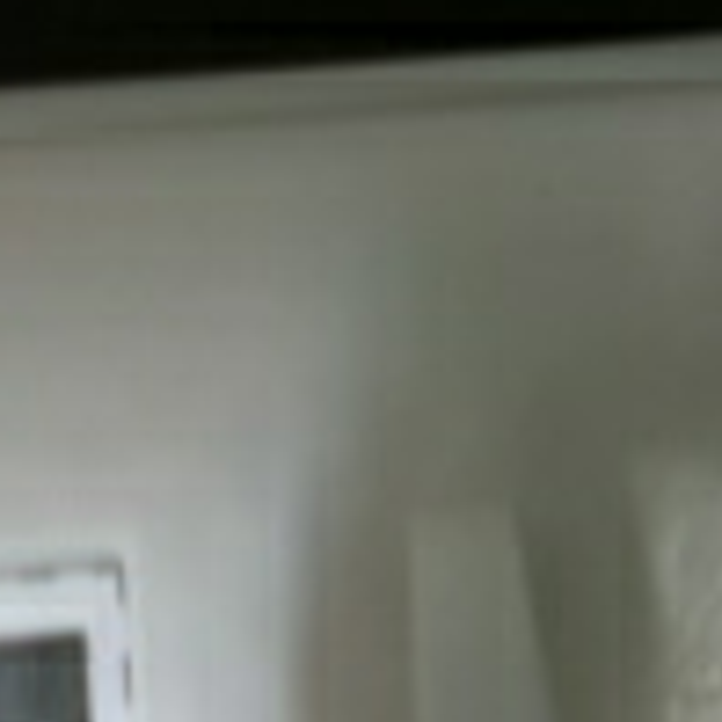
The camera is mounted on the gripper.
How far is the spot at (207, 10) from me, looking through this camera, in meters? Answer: 0.140
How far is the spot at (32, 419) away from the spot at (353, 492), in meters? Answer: 0.022
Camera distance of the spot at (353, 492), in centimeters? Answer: 8.0
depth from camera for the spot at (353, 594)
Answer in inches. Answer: 3.2
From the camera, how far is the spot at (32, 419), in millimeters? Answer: 78
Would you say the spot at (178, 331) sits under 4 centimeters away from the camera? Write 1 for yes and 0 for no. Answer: 0
